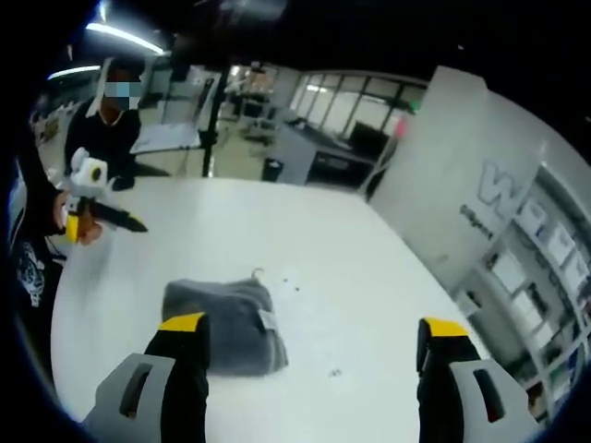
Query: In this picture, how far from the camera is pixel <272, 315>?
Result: 0.28 m
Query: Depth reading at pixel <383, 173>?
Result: 2.56 m
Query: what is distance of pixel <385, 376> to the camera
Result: 0.30 m
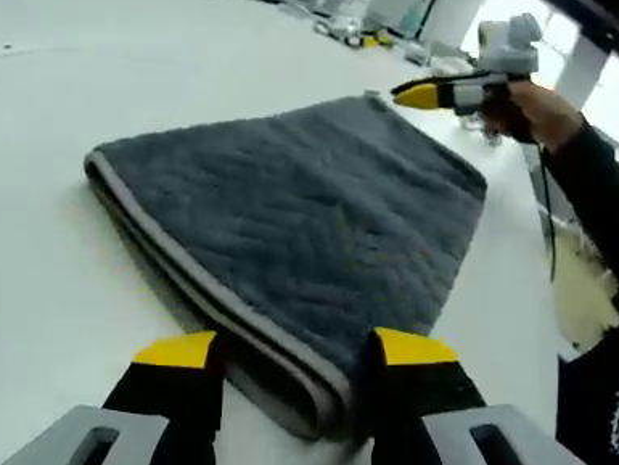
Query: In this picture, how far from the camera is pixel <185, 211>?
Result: 0.15 m
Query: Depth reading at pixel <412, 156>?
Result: 0.31 m
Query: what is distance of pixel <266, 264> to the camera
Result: 0.15 m
